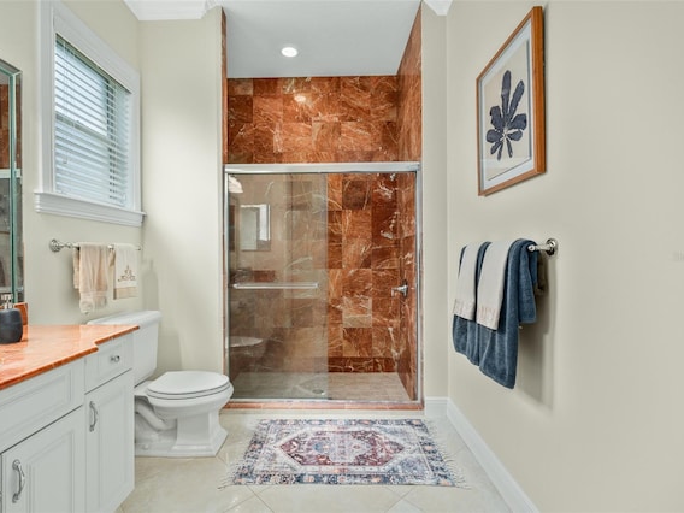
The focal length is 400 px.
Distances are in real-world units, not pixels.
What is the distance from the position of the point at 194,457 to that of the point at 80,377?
1.11m

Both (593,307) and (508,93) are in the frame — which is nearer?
(593,307)

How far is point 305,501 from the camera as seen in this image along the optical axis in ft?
5.77

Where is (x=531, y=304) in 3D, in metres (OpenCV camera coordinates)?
(0.67, 0.17, 1.44)

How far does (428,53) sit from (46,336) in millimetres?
2607

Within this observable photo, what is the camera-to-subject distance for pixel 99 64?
88.3 inches

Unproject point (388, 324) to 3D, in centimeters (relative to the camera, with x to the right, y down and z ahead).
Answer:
(40, 59, 351)

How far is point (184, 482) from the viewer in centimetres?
191

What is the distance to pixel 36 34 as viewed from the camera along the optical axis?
1765 millimetres

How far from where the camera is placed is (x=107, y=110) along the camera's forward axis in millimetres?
2397

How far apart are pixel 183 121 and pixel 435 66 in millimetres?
1712

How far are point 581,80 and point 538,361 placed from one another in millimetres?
972

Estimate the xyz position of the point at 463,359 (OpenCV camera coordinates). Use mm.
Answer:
(713, 608, 2384)

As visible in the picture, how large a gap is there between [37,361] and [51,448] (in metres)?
0.25

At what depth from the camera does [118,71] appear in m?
2.42

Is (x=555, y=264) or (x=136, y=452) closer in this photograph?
(x=555, y=264)

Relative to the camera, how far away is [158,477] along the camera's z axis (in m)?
1.94

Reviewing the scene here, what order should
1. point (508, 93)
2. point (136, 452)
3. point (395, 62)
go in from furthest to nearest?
1. point (395, 62)
2. point (136, 452)
3. point (508, 93)

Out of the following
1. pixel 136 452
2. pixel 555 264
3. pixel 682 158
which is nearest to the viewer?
pixel 682 158

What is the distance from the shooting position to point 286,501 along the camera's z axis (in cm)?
176

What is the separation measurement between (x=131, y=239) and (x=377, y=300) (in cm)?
201

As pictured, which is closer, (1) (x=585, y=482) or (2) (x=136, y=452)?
(1) (x=585, y=482)

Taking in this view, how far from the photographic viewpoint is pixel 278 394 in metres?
2.82
